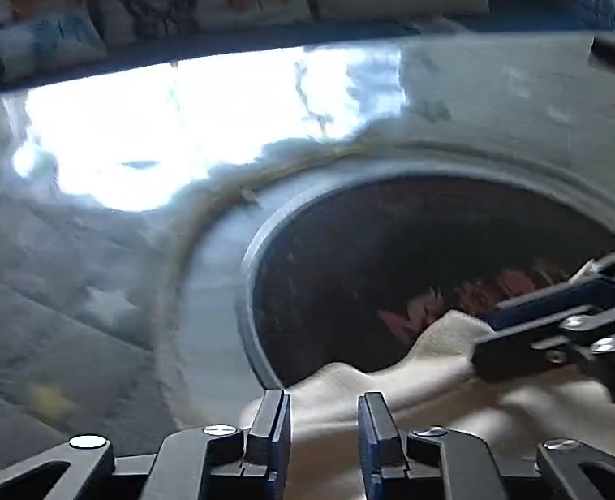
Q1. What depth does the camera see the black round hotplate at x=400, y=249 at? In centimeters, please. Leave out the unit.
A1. 32.0

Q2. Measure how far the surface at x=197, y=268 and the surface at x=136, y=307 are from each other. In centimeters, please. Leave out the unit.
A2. 3.9

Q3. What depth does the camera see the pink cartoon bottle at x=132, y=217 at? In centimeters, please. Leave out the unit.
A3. Not visible

